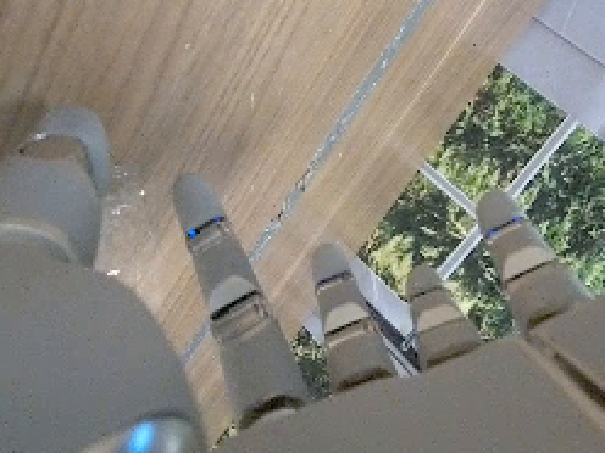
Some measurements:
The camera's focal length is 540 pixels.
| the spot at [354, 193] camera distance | 43.7 centimetres |
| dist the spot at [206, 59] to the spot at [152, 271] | 10.5 centimetres |
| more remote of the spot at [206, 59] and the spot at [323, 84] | the spot at [323, 84] |
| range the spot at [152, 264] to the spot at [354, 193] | 22.2 centimetres |
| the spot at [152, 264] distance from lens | 24.8 centimetres |
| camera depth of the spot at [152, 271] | 25.3 centimetres |
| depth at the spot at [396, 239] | 57.8 centimetres |
